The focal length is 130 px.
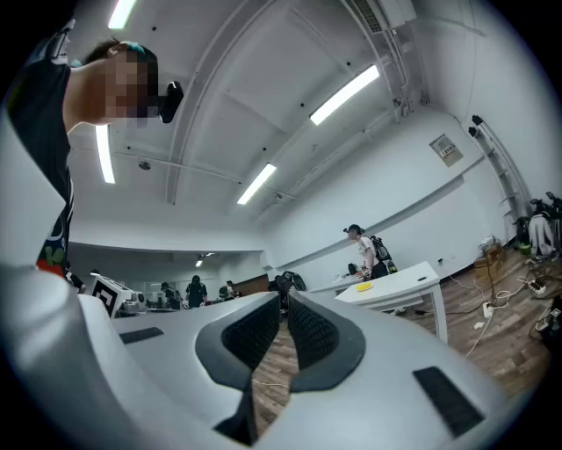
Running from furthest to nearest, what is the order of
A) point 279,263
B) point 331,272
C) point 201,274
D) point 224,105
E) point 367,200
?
point 201,274 > point 279,263 > point 331,272 > point 367,200 > point 224,105

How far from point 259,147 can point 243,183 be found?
0.913 metres

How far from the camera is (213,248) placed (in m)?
3.223

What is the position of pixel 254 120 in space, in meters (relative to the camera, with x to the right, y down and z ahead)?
(-0.463, -1.766, 1.908)

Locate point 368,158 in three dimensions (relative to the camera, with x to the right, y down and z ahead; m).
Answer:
(1.797, -1.357, 2.293)

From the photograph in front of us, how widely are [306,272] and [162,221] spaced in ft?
12.708

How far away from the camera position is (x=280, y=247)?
13.142ft

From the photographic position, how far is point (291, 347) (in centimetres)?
162.1

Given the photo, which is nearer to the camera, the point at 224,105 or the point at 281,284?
the point at 224,105

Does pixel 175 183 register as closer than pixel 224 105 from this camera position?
No

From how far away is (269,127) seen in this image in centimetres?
207.9

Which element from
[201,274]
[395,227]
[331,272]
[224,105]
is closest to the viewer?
[224,105]

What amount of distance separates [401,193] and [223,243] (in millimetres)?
4206

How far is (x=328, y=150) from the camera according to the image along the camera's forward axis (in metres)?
2.507

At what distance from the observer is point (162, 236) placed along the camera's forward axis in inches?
97.93

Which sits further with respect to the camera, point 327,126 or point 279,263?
point 279,263

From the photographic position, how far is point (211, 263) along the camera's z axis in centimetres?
578.4

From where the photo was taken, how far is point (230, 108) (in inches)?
63.67

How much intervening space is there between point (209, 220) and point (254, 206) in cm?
139.1

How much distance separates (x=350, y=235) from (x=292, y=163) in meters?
1.974

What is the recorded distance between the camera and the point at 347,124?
6.947 ft

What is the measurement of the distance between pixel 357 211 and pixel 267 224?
290.2cm

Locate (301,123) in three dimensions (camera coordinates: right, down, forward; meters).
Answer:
(0.371, -1.846, 2.076)
